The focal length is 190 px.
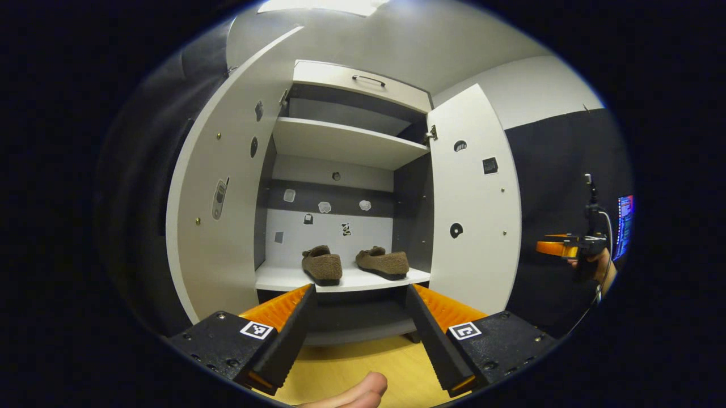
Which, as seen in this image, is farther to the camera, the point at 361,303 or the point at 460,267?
the point at 361,303

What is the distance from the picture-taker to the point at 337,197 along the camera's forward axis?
25.97 inches

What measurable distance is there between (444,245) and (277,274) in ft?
1.459

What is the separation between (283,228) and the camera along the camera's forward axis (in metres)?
0.591

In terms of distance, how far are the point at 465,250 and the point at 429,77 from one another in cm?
214.9

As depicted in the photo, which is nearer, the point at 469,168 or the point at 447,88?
the point at 469,168

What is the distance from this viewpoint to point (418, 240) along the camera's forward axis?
550mm

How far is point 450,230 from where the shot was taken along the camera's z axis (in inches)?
16.10

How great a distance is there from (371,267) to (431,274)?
0.573 ft

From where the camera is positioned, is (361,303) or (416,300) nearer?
(416,300)

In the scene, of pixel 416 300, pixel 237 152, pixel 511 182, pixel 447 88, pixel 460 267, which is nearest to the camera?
pixel 416 300

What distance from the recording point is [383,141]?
1.655 feet

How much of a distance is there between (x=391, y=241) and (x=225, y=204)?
2.074ft

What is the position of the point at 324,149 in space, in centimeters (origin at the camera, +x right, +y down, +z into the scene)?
(-12.7, -21.9, 57.4)

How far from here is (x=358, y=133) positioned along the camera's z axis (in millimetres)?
465

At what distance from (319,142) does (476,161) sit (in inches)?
17.61

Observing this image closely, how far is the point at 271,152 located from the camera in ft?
1.635

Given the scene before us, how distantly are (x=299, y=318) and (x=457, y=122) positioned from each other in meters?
0.550

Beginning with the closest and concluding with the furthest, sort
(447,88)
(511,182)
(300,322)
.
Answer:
1. (300,322)
2. (511,182)
3. (447,88)

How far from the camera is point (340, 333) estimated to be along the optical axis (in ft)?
1.241

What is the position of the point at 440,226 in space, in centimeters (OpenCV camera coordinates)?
(20.7, 5.8, 44.5)

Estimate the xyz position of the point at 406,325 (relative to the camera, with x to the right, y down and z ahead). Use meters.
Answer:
(0.134, 0.405, 0.424)

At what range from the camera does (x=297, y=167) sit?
2.028 feet
